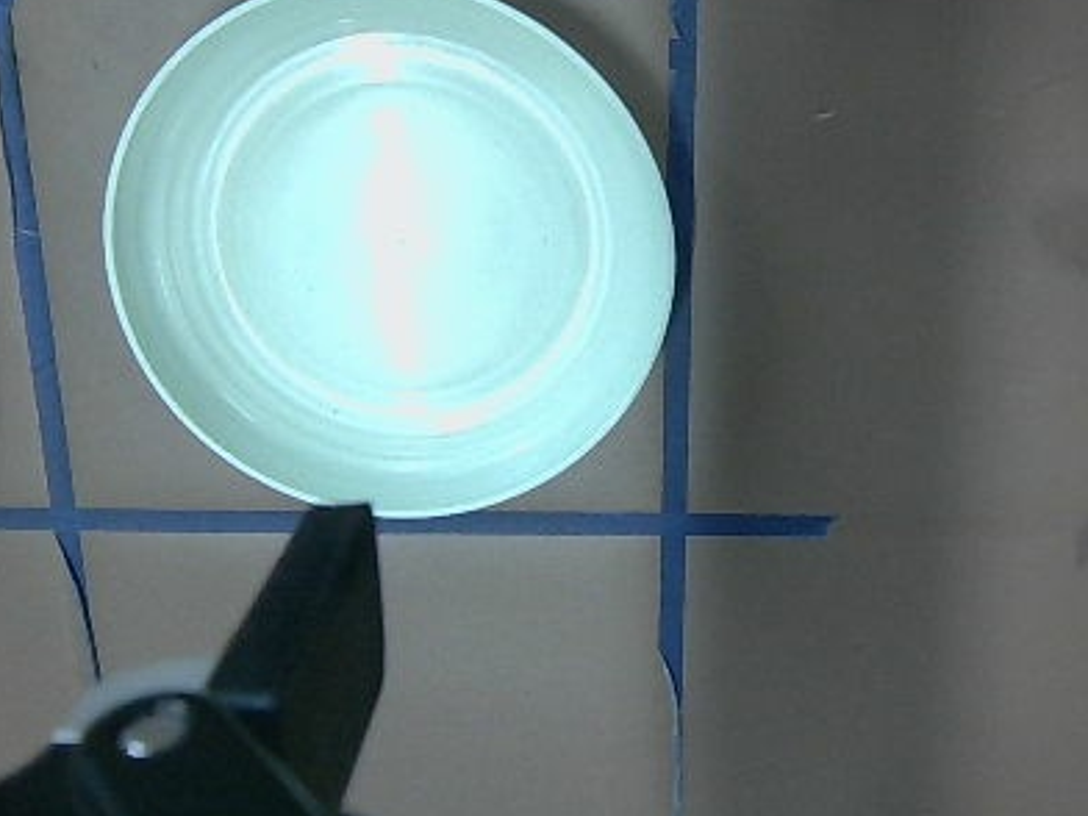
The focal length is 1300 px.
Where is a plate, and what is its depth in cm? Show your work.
Pixel: (387, 226)
Opposite edges: (185, 44), (590, 448)
Size in the image = √((590 − 185)² + (448 − 44)²) = 572 px
Real size ≈ 19.9 cm
Distance = focal length × real size / size in the image = 1300 × 19.9 / 572 = 45.2 cm
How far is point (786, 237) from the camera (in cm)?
47.4
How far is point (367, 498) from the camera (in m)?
0.480
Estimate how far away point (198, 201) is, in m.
0.459
